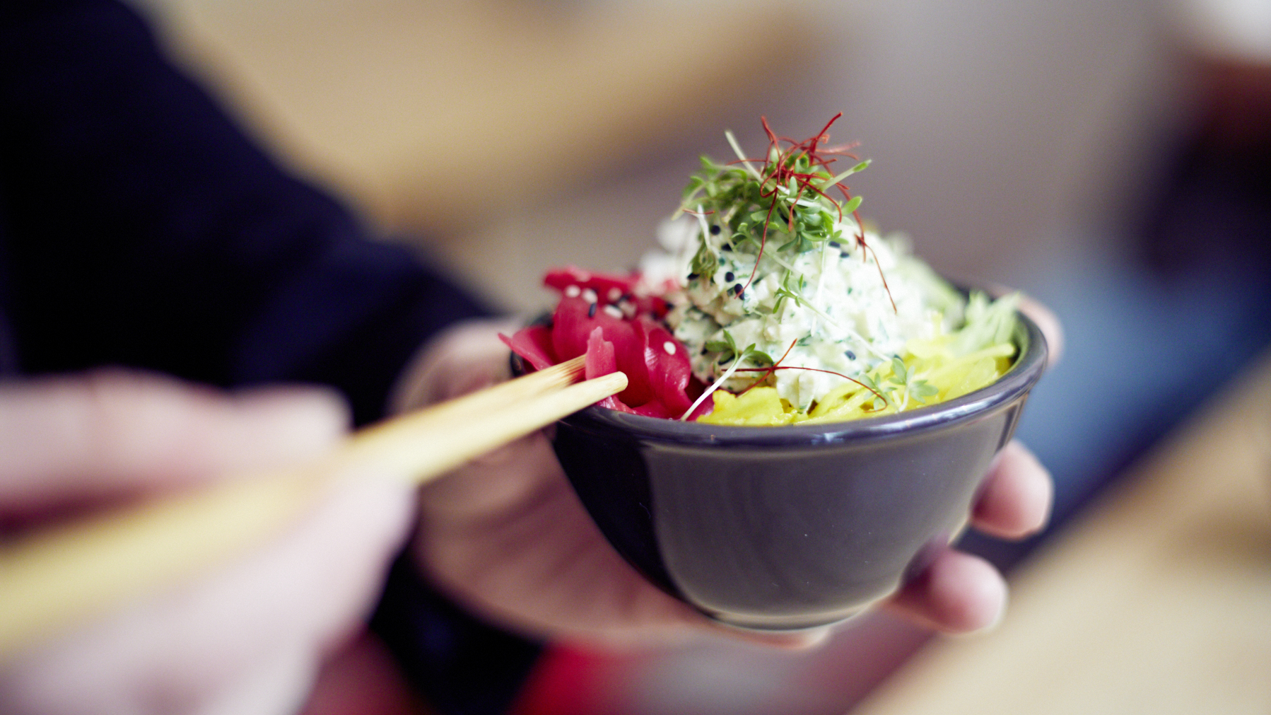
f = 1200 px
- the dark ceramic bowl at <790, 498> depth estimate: 0.265 metres
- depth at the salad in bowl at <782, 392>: 0.296 metres
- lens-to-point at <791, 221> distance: 0.306 metres
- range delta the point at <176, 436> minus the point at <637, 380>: -0.060 metres
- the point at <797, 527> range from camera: 0.271 metres
